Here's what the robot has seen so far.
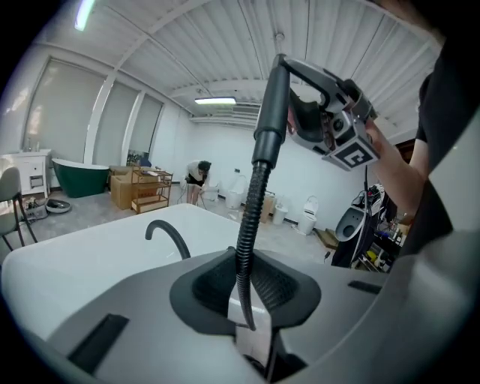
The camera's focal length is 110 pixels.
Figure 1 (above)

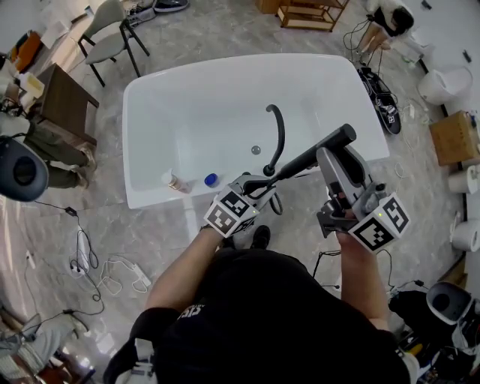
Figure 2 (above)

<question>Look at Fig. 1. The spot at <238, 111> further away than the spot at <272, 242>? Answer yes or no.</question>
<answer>Yes.</answer>
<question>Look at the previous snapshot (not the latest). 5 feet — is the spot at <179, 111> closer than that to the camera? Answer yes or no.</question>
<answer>No.</answer>
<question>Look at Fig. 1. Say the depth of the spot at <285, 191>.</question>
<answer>10.9 feet.</answer>
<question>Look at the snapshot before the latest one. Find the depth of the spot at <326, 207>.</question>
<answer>9.7 feet.</answer>
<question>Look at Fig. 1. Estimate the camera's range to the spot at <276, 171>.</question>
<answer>11.0 feet.</answer>
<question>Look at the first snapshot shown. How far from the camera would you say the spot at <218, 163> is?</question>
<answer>12.7 feet.</answer>
